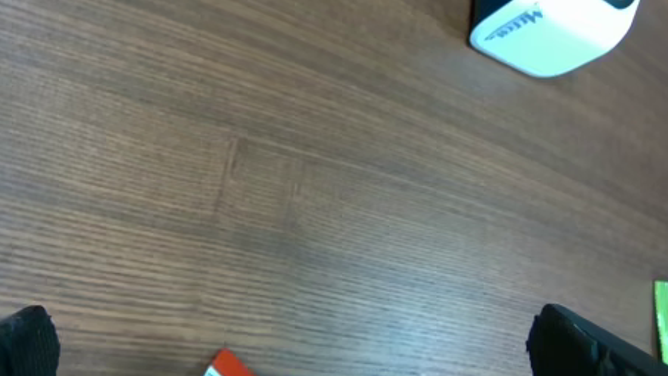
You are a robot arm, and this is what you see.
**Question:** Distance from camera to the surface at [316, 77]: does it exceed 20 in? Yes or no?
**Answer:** no

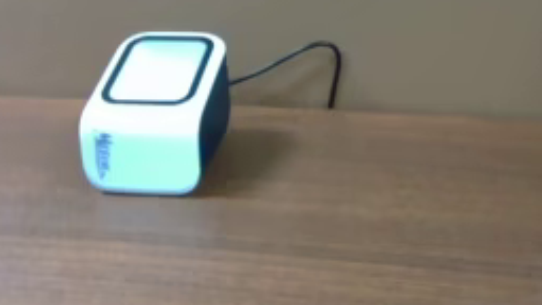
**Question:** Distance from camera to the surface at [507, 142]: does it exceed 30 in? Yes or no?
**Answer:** no

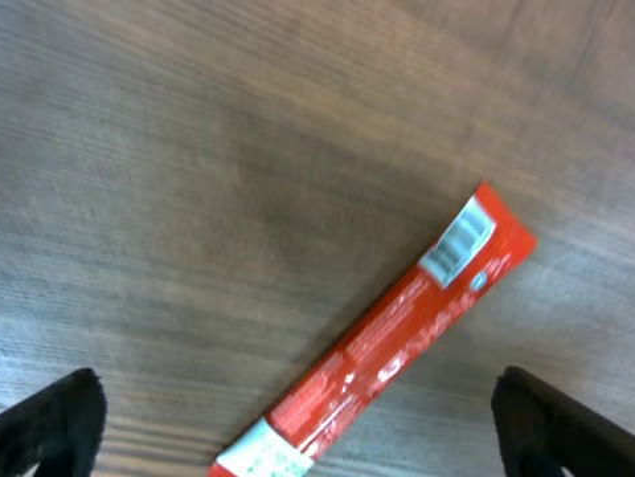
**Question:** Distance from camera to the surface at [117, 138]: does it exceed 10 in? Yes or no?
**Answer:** no

